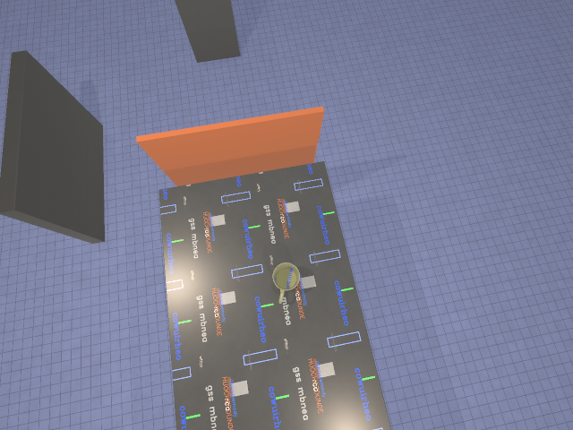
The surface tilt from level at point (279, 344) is 0°.
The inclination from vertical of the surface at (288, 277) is 90°.
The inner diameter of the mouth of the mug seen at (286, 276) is 8 cm.
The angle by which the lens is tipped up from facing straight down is 17°.
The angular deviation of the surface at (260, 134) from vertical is 0°.
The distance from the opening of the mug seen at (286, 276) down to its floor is 8 cm.
